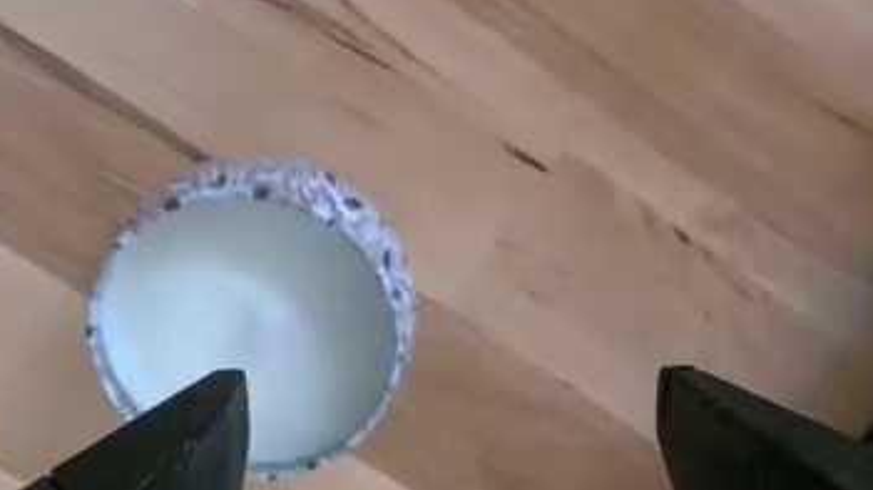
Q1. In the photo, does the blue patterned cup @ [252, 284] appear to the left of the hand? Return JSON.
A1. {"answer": true}

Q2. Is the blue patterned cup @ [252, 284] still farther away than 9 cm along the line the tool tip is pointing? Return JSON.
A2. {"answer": false}

